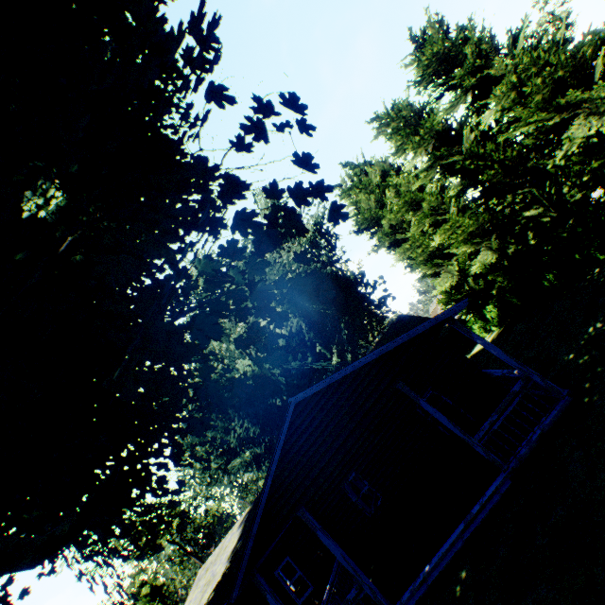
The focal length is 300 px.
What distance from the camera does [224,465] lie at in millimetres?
27375

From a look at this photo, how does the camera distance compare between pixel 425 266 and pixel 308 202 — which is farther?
pixel 425 266

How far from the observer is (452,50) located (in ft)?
41.7

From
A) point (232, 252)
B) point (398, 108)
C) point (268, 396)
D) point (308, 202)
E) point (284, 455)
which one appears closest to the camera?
point (232, 252)

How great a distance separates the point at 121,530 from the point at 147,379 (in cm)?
439

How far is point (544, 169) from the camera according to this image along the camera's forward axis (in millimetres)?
14016

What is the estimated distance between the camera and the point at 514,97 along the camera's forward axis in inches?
460

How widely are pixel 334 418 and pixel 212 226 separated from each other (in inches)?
295

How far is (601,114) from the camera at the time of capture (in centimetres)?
1053

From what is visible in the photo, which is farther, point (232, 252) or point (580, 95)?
point (580, 95)

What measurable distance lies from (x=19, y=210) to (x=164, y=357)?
16.9 feet

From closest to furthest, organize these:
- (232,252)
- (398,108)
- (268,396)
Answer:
(232,252)
(398,108)
(268,396)

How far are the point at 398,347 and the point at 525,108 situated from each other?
10863mm

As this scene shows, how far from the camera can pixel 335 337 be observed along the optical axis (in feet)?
89.4

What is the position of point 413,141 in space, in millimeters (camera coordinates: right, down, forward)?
(5838, -8471, 15898)

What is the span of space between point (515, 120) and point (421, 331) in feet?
35.5

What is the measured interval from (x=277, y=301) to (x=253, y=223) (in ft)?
4.43

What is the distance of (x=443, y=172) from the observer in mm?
17703

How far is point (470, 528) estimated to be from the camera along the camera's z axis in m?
7.87

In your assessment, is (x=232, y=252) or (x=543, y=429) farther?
(x=543, y=429)

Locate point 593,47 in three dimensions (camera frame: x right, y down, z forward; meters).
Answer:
(10.10, -8.86, 10.52)

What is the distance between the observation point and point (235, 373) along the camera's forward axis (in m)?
22.0

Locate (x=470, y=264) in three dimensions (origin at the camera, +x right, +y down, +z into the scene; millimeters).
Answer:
(13044, -2976, 23516)
